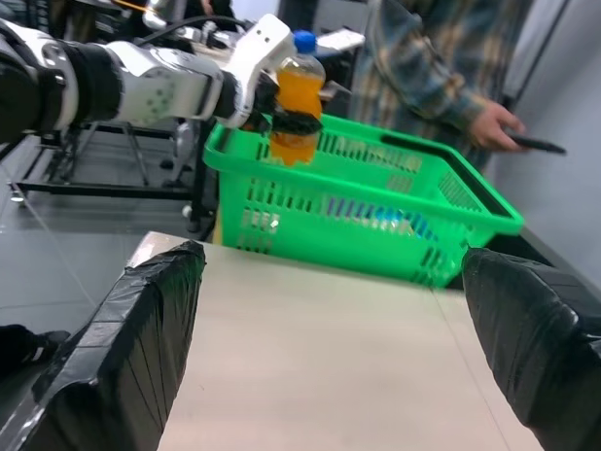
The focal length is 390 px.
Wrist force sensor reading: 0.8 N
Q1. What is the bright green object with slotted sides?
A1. It is a plastic basket.

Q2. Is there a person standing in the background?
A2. Yes, part of a person can be seen standing in the background.

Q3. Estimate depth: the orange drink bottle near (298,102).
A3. About 17.9 inches.

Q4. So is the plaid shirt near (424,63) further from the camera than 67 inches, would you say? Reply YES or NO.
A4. NO.

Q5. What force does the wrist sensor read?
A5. 0.8 N

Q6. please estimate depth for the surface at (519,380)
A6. About 3.0 inches.

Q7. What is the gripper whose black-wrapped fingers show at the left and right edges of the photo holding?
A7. It isn't holding anything; the space between its fingers is empty.

